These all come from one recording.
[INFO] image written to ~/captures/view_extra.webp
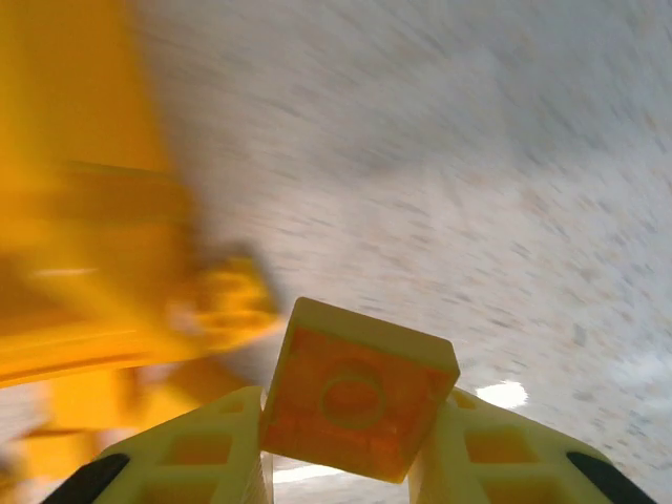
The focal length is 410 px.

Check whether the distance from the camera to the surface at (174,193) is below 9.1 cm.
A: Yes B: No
B

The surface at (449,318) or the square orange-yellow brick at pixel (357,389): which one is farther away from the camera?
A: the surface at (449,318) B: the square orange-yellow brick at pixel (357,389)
A

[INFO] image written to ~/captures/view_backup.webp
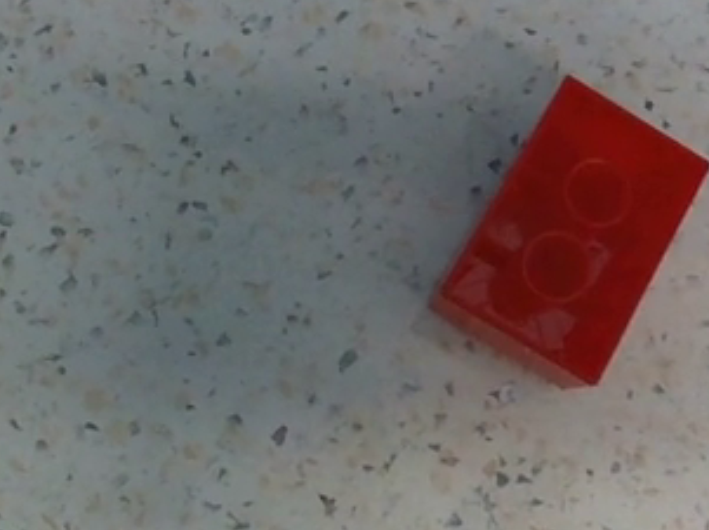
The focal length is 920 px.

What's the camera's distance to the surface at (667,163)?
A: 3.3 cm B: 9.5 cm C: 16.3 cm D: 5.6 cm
C

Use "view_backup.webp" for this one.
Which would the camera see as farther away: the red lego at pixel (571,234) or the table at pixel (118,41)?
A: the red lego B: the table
B

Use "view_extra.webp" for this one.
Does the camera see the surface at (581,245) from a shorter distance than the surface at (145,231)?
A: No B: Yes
A

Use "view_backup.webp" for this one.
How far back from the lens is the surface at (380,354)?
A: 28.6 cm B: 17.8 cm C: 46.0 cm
B

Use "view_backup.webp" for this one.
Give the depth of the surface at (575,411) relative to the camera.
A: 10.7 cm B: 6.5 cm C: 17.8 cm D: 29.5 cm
C

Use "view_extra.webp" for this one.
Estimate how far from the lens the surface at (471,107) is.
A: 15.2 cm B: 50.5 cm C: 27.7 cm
A

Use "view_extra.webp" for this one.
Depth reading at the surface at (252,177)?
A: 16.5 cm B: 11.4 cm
A

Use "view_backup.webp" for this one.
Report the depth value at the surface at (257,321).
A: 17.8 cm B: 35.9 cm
A

